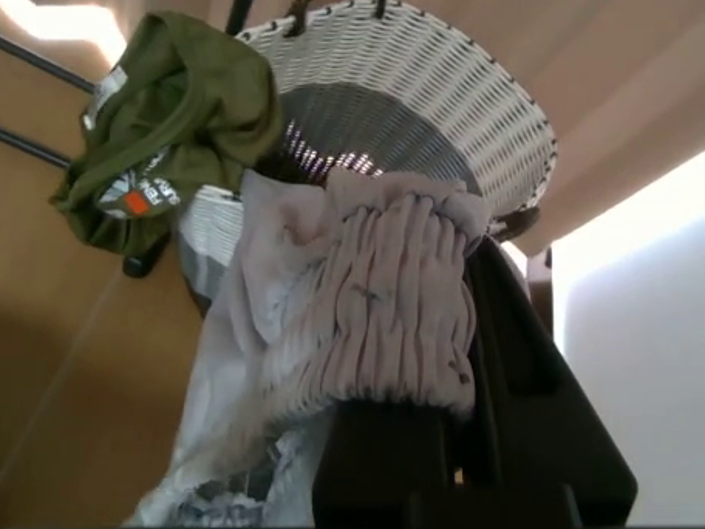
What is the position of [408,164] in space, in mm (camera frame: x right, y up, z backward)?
(97, 168, -840)

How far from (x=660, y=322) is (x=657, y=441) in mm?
198

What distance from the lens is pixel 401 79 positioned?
28.51 inches

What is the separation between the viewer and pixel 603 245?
3.370 feet

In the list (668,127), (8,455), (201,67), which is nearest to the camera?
(201,67)

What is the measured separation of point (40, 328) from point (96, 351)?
7.7 cm

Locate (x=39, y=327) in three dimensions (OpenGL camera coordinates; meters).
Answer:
(-0.431, -0.087, -0.742)

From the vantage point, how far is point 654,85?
800 millimetres

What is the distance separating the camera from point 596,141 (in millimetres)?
919

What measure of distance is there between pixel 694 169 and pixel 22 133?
3.797ft

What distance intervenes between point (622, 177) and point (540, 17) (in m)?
0.395

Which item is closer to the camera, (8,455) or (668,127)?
(8,455)

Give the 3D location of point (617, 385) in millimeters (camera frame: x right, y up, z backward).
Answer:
(474, -217, -855)

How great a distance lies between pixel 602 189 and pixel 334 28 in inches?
27.52

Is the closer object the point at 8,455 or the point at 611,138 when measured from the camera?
the point at 8,455

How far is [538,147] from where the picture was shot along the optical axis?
71.0 centimetres

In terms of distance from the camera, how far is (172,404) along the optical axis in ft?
2.534

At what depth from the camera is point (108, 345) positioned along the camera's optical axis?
0.765m

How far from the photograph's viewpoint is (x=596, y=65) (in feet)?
2.603

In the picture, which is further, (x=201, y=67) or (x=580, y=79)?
(x=580, y=79)

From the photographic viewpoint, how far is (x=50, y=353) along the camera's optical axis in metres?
0.734

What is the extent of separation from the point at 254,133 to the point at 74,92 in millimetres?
590

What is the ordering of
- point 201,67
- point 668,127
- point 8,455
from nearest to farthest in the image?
point 201,67, point 8,455, point 668,127
